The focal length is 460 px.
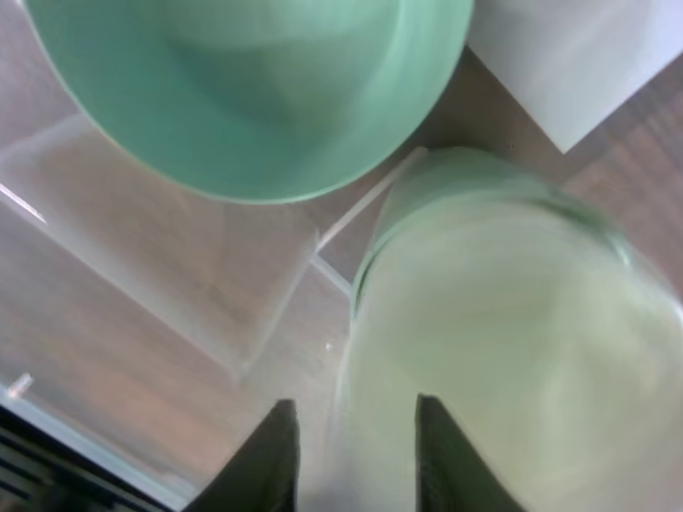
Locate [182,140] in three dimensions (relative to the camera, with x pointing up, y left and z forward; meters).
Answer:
(0.038, 0.052, 0.152)

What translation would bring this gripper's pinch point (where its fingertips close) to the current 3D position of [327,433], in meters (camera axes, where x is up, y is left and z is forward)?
(-0.074, 0.009, 0.188)

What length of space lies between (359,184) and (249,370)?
5.03 inches

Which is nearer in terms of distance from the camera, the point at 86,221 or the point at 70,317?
the point at 86,221

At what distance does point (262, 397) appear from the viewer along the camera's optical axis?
27.4 cm

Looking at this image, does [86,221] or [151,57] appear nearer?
[151,57]

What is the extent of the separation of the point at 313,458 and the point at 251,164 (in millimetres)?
210

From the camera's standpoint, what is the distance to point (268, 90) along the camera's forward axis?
172 mm

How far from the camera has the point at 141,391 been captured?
0.912 feet

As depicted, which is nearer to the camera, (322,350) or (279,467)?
(279,467)

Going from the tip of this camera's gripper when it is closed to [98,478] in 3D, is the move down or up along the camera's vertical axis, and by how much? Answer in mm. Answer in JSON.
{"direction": "down", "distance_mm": 103}

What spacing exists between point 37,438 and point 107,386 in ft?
0.174

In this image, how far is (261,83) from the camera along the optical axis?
17.1 centimetres

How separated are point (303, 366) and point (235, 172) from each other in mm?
142

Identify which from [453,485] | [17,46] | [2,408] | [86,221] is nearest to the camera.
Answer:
[453,485]

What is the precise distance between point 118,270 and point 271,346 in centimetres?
9.0

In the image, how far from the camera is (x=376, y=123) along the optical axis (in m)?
0.154

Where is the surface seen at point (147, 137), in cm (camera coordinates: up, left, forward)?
(3.7, 6.1, 14.4)

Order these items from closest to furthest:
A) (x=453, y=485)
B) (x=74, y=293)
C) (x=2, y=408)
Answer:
1. (x=453, y=485)
2. (x=74, y=293)
3. (x=2, y=408)

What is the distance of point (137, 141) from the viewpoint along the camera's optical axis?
0.462 ft

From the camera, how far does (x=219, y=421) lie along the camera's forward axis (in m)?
0.284

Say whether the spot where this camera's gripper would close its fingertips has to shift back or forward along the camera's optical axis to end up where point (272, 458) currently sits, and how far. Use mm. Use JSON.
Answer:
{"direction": "back", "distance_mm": 25}

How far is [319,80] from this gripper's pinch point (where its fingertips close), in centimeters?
12.5

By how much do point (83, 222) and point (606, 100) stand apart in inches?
9.72

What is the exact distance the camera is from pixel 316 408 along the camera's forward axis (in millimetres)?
275

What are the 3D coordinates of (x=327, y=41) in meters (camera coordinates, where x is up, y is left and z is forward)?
(0.077, 0.005, 0.165)

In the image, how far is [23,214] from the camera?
0.232m
